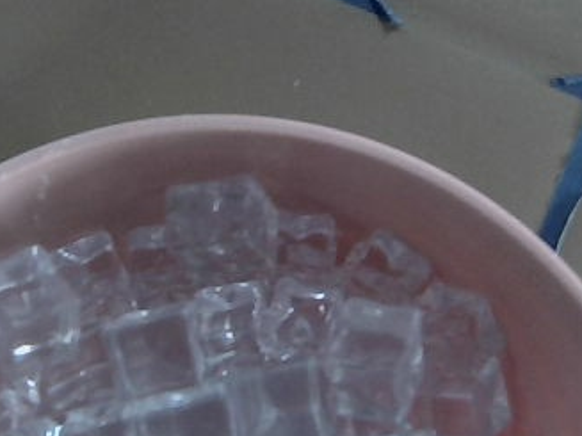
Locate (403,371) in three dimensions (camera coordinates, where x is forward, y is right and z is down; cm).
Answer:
(21.2, 2.8, 3.9)

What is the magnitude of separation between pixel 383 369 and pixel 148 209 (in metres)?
0.074

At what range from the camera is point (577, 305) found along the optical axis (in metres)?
0.178

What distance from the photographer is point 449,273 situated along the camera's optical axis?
21.9 centimetres

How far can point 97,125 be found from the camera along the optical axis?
27.9 centimetres

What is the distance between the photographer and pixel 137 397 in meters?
0.210

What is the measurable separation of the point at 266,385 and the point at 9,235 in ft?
0.243

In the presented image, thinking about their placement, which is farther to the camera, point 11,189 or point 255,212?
point 255,212

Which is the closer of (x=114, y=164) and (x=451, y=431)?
(x=114, y=164)

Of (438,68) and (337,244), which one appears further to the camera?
(438,68)

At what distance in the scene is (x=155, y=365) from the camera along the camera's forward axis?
21.2cm

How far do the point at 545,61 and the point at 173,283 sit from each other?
0.153m

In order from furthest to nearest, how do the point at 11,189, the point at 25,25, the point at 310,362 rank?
1. the point at 25,25
2. the point at 310,362
3. the point at 11,189

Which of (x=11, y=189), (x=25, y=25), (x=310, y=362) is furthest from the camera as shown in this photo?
(x=25, y=25)

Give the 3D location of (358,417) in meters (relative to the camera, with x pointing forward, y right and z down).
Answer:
(0.212, 0.017, 0.050)

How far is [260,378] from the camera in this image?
20.9 cm

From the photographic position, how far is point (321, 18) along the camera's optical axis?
28.1cm

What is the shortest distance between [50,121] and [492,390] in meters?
0.165

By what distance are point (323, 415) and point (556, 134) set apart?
13.6 cm

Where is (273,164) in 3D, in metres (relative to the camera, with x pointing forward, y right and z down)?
(0.199, -0.004, -0.013)

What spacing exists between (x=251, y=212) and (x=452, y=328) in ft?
0.199

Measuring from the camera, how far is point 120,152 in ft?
0.606

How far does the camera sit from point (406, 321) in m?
0.212
